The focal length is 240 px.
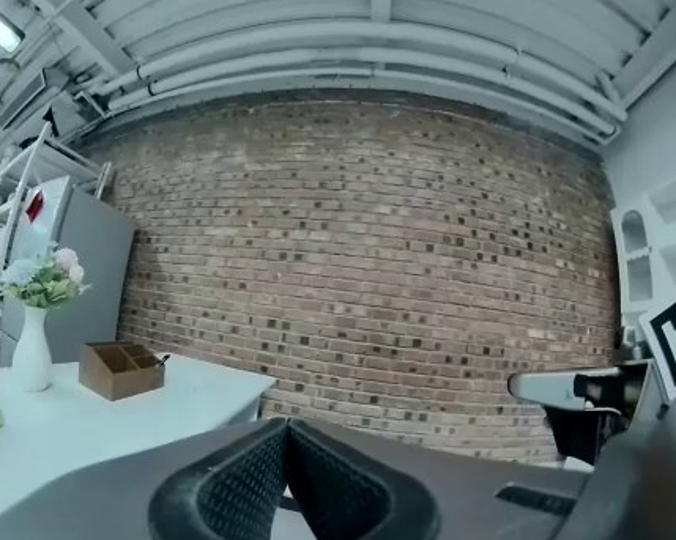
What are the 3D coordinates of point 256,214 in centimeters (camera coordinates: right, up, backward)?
(-43.7, 31.1, -125.1)

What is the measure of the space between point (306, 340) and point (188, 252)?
0.847 meters

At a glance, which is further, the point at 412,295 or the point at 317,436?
the point at 412,295

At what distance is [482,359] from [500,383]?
0.173m

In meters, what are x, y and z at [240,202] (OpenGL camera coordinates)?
(-0.538, 0.398, -1.268)

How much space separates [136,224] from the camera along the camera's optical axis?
125.0 cm

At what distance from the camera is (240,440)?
0.071m

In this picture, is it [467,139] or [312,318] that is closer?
[312,318]

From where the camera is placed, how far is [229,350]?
109.1 centimetres

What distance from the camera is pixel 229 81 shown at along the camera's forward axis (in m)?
1.295

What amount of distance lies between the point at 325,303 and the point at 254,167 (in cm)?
89.6

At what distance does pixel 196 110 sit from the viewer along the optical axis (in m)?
1.451

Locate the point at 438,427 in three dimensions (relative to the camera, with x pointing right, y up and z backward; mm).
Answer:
(535, -755, -1034)

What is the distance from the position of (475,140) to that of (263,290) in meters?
1.540

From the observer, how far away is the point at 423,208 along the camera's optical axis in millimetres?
1263

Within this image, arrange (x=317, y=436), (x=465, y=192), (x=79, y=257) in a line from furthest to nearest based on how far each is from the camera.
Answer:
(x=465, y=192)
(x=79, y=257)
(x=317, y=436)

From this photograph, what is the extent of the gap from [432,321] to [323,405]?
0.662 meters

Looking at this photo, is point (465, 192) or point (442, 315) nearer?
point (442, 315)

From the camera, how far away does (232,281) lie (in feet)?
3.842

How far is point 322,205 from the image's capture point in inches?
49.71

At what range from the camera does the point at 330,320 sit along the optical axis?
1.136 metres

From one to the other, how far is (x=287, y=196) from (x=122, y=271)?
1103mm

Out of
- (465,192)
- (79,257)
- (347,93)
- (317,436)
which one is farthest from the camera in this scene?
(347,93)
